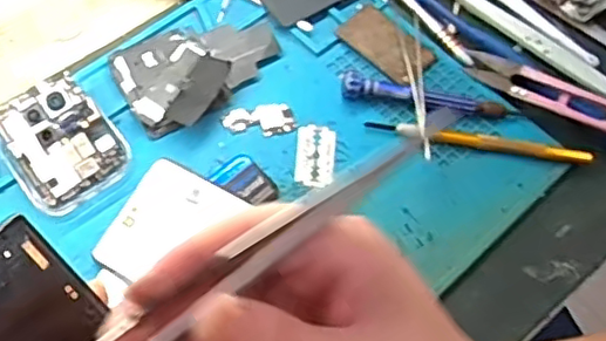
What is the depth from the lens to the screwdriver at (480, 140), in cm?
43.6
